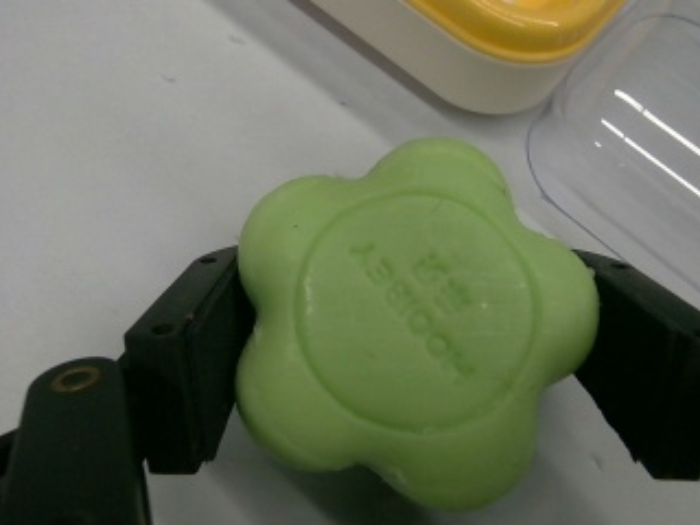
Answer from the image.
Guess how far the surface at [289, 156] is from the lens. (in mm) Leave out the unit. 125
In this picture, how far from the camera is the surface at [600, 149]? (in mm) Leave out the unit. 133
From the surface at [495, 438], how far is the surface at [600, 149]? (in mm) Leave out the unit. 103
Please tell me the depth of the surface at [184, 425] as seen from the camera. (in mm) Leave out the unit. 66
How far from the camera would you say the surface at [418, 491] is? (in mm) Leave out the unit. 66
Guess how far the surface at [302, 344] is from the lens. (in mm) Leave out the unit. 68
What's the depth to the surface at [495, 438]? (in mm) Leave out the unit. 65
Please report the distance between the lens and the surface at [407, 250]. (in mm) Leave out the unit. 68
